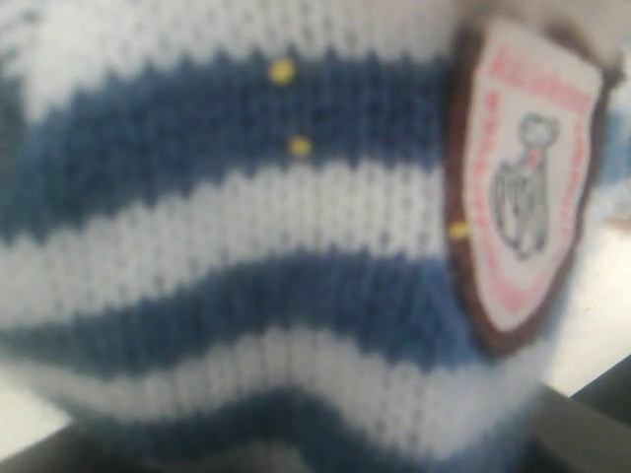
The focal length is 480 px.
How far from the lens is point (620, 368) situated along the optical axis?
0.937 ft

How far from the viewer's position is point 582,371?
0.279 m

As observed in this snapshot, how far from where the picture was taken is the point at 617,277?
0.864 ft

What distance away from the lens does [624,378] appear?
11.41 inches

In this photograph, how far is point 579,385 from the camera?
282 millimetres
